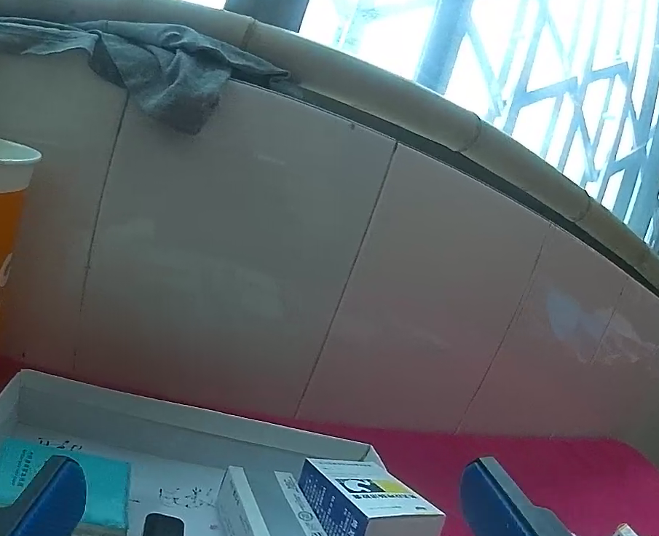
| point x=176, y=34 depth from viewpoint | 0.263 m |
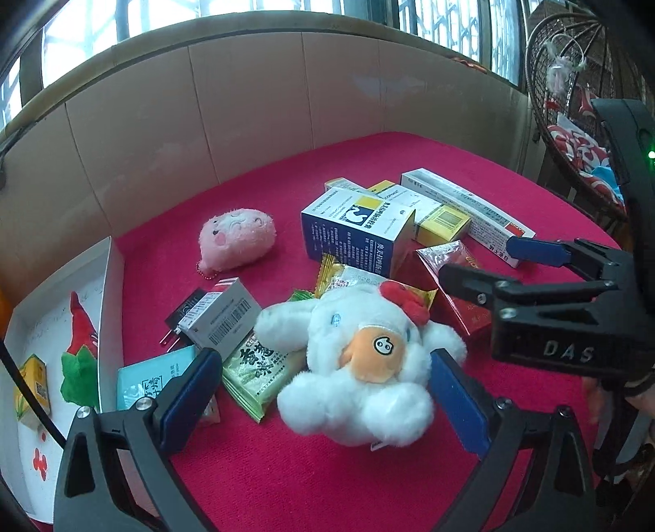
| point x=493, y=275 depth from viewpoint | 0.101 m |
